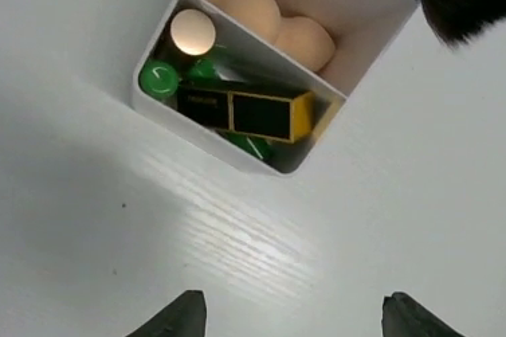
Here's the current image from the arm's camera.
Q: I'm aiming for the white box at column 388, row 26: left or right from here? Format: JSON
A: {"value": "right"}
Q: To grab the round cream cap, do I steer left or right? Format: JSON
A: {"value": "left"}
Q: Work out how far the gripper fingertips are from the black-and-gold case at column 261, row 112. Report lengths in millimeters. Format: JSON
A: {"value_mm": 143}
